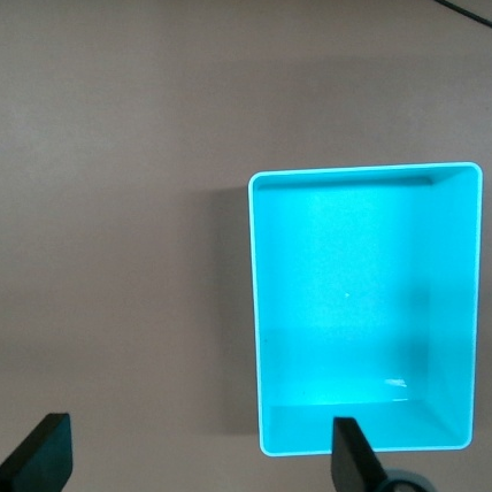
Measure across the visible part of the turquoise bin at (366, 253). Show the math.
Physical size ≈ 26.0 cm
Edges: (255, 314), (477, 304)
Size in pixels = sqrt((477 - 255)^2 + (314 - 304)^2) = 222 px
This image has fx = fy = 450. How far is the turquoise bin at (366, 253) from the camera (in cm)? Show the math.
Distance = focal length * physical size / size in pixels = 450 * 26.0 / 222 = 52.7 cm
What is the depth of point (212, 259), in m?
0.577
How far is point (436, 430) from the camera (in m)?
0.533
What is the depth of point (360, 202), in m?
0.562
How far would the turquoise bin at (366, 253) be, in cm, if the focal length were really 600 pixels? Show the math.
Distance = focal length * physical size / size in pixels = 600 * 26.0 / 222 = 70.3 cm
